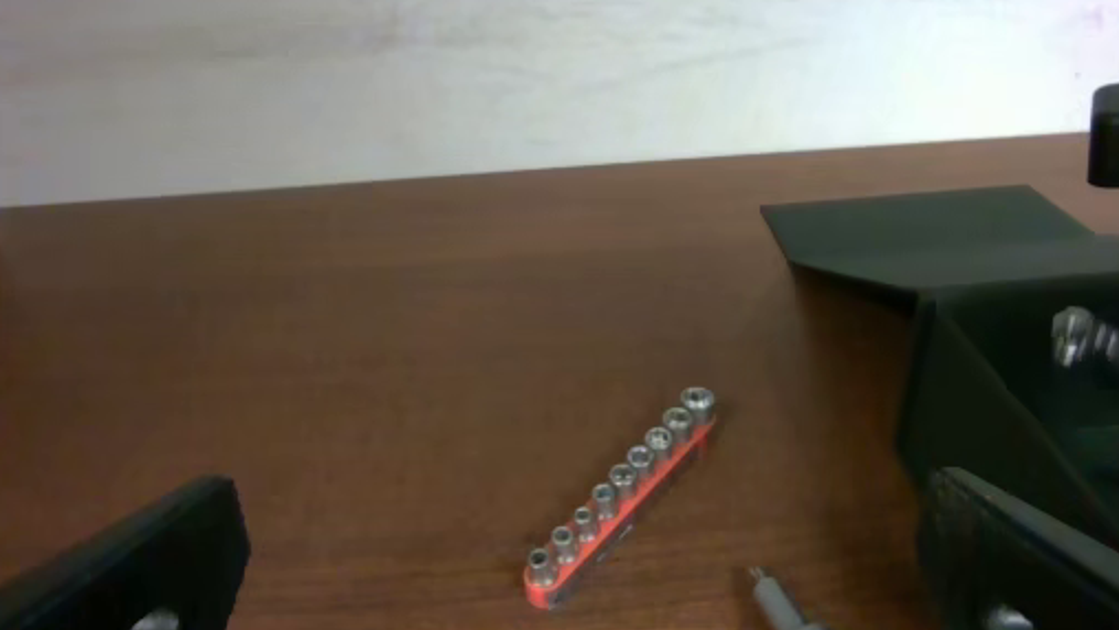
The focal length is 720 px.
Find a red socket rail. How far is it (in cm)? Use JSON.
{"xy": [675, 443], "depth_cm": 31.9}
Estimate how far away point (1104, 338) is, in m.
0.296
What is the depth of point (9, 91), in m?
0.592
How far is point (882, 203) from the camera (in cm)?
52.7
